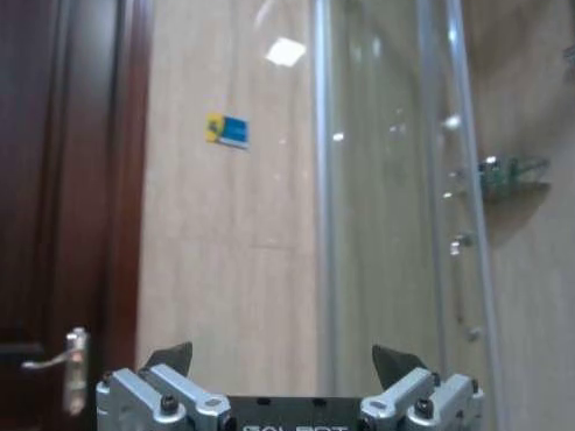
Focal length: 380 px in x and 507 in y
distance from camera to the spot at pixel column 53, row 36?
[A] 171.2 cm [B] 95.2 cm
B

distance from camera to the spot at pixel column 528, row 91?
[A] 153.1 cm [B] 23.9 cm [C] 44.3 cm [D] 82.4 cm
A

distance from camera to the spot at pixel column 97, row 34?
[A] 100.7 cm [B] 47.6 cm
A

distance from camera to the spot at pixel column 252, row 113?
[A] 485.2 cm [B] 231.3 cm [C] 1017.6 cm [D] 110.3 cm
D

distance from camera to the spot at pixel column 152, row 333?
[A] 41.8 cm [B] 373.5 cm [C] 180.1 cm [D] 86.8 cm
D

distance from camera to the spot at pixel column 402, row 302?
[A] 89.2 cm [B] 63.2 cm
A

